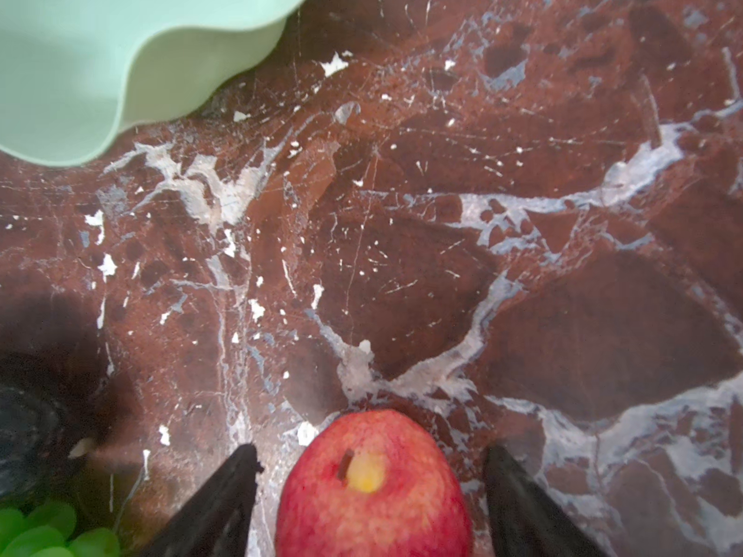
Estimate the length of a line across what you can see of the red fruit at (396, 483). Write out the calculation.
Actual span ~ 5.0 cm
Edge pixels: (285, 483), (458, 483)
Span in the image = 458 - 285 = 173 px
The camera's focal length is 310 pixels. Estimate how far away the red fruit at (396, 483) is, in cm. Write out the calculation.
Distance from the camera = focal length * actual span / span in the image = 310 * 5.0 / 173 = 9.0 cm
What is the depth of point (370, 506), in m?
0.080
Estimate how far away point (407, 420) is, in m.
0.103
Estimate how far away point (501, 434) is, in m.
0.119
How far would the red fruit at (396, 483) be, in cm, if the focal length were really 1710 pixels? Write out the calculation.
Distance from the camera = focal length * actual span / span in the image = 1710 * 5.0 / 173 = 49.4 cm
